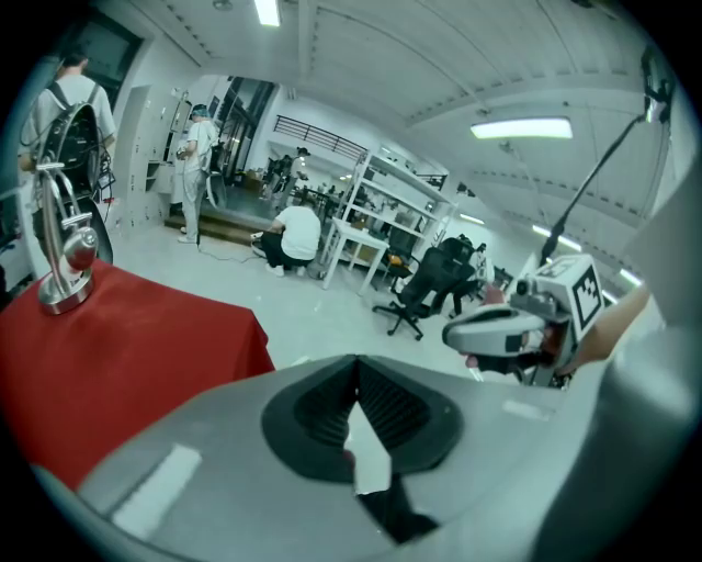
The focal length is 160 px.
Camera-to-pixel <441, 272> range? Tell me briefly. Answer: Around 1.34 meters.
Camera-to-pixel <466, 169> range? Tell me briefly. Answer: Around 2.93 meters.
Camera-to-pixel <419, 126> range? Tell me briefly. Answer: Around 2.20 meters.
Camera-to-pixel <217, 232> range? Tell me briefly. Answer: Around 1.97 meters.
Camera-to-pixel <399, 345> range? Tell me briefly. Answer: Around 1.59 meters.
